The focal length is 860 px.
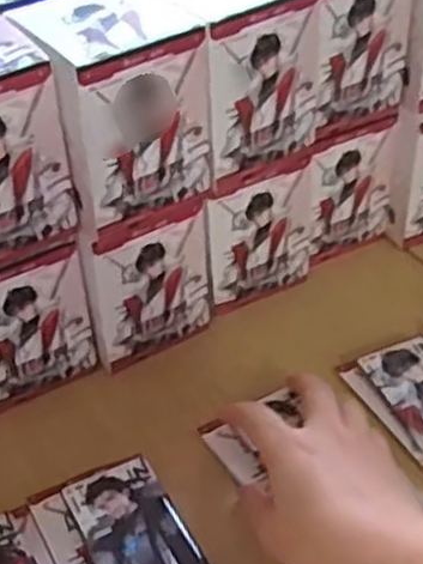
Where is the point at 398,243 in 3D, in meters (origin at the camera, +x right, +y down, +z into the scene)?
(0.145, -0.029, 0.676)

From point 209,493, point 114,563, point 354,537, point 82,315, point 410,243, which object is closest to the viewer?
point 354,537

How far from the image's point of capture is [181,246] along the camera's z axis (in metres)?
0.551

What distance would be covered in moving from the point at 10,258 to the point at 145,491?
0.154 metres

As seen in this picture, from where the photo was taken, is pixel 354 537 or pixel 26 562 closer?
pixel 354 537

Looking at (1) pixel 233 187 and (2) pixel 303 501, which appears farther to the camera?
(1) pixel 233 187

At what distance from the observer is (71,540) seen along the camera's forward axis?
460mm

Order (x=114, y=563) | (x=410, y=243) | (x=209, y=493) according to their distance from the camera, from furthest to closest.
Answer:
(x=410, y=243) → (x=209, y=493) → (x=114, y=563)

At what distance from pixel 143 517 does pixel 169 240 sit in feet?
0.573

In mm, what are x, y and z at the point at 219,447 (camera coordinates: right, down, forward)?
(5, 100, 514)

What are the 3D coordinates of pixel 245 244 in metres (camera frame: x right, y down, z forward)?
(0.023, -0.025, 0.594)

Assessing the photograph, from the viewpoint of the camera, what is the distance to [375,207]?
66.4 cm

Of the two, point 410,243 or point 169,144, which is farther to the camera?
point 410,243

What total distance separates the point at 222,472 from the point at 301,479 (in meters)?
0.097

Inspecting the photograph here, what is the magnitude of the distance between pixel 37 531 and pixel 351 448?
18.0 cm

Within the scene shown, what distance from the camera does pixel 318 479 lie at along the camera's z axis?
0.414 metres

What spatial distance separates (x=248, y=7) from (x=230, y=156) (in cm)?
8.9

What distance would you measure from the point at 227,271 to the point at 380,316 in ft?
0.387

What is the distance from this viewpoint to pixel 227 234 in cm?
57.9

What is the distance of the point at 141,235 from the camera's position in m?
0.524

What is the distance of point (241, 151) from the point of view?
1.756ft

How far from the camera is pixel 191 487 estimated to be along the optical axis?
496mm

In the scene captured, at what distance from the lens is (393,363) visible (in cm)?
54.7
